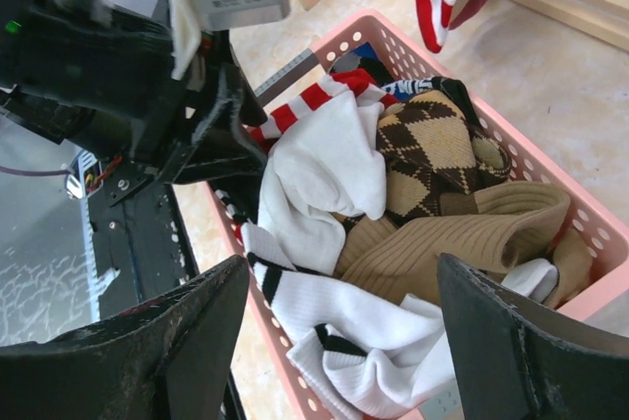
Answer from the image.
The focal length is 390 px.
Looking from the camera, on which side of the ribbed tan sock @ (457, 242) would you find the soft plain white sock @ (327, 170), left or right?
left
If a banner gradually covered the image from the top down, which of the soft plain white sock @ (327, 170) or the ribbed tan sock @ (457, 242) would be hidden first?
the soft plain white sock
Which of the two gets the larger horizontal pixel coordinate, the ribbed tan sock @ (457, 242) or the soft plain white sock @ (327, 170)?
the ribbed tan sock
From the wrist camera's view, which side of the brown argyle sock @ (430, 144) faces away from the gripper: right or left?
right
